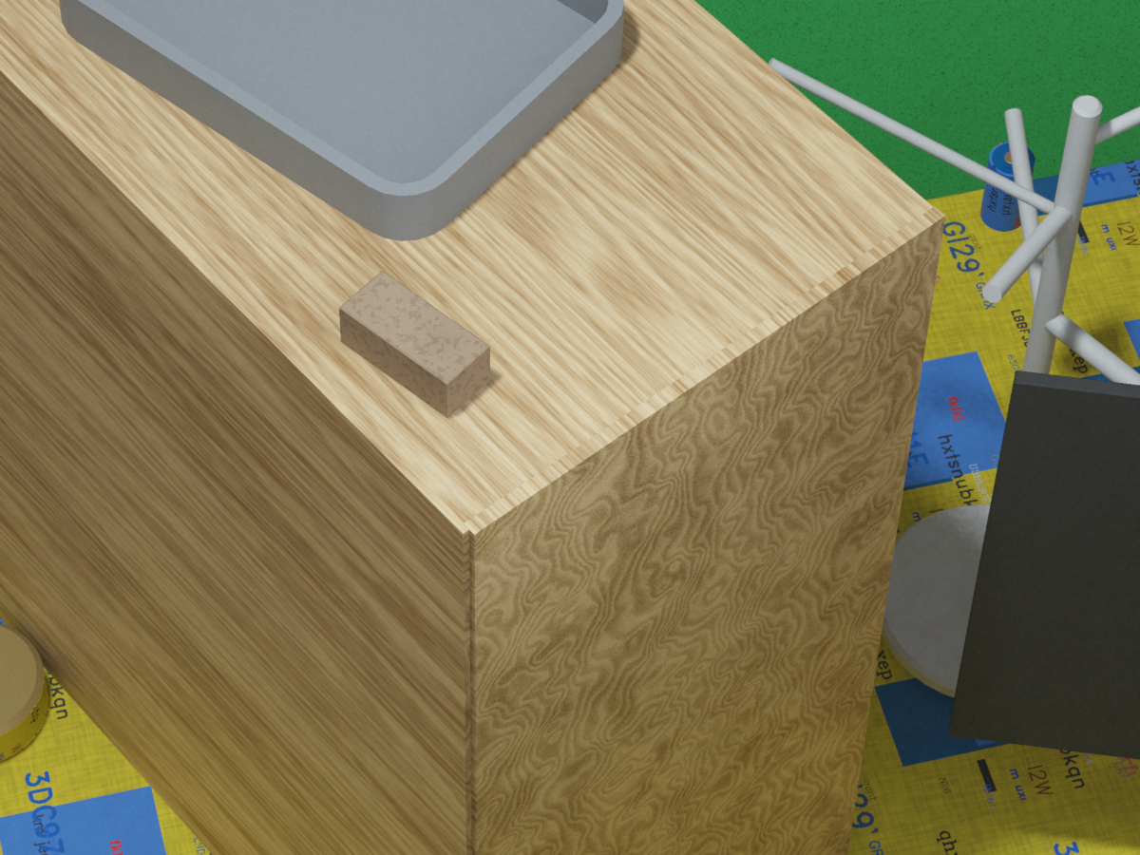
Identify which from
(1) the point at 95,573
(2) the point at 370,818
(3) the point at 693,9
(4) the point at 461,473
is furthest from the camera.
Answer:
(1) the point at 95,573

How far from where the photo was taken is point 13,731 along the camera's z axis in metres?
2.18

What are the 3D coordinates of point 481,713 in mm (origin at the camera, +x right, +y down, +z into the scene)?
(-41, 131, 1705)

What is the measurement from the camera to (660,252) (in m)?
1.68

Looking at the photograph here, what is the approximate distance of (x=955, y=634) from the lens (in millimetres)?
2248

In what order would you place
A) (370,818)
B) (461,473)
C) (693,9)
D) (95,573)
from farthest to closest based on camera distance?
(95,573)
(370,818)
(693,9)
(461,473)

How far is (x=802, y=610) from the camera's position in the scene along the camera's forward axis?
6.166 ft

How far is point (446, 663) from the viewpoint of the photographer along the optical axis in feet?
5.53

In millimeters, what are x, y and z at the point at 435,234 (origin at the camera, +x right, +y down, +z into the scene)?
(-61, -87, 1682)

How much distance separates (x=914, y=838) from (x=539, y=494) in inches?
25.66

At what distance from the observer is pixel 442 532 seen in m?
1.60

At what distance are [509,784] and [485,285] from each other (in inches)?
10.17

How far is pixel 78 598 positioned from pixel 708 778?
0.39 m

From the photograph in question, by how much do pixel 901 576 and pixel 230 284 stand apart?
2.362ft

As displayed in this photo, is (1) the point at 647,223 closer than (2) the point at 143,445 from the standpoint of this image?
Yes

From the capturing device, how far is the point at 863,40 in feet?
9.26

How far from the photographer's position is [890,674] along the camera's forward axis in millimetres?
2247

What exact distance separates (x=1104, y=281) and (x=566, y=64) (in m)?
0.81

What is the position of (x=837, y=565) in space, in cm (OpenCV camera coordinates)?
(13.4, 6.9, 187.2)

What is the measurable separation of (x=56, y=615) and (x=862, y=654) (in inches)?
19.17

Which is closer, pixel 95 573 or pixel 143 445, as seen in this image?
pixel 143 445

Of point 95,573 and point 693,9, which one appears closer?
point 693,9

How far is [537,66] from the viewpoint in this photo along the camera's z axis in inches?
68.48
